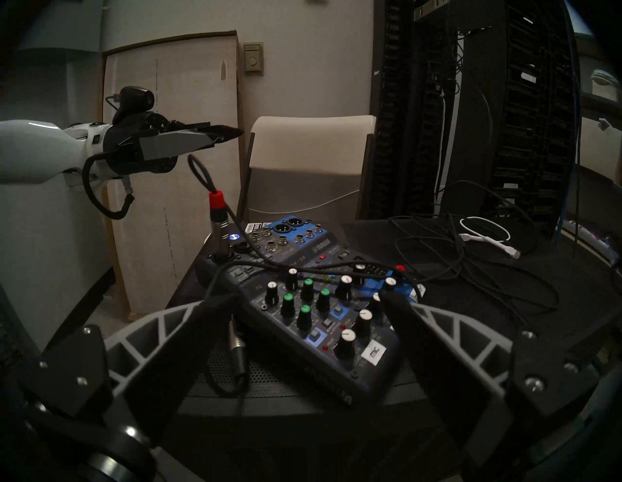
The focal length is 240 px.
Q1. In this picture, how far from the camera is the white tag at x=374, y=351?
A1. 16.4 centimetres

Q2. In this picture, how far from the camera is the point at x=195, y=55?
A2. 84.3 centimetres

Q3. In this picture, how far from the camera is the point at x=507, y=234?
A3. 39.8 centimetres

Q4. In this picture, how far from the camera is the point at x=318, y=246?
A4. 26.7 centimetres

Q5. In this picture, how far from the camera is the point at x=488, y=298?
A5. 25.0 centimetres

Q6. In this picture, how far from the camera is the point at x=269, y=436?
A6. 14.8 centimetres

